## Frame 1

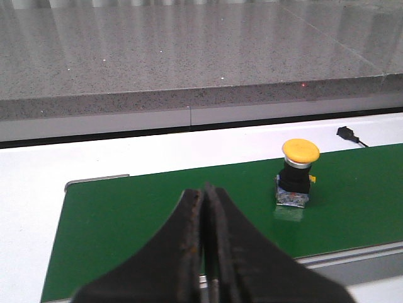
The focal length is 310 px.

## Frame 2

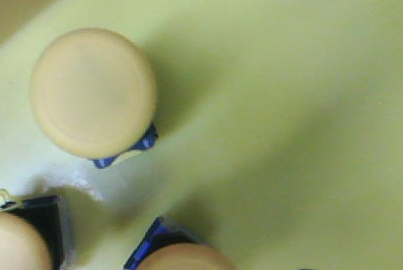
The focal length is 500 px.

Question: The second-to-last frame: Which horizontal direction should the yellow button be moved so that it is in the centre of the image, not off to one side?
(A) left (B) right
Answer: A

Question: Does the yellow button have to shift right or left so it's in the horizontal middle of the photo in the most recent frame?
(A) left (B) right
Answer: B

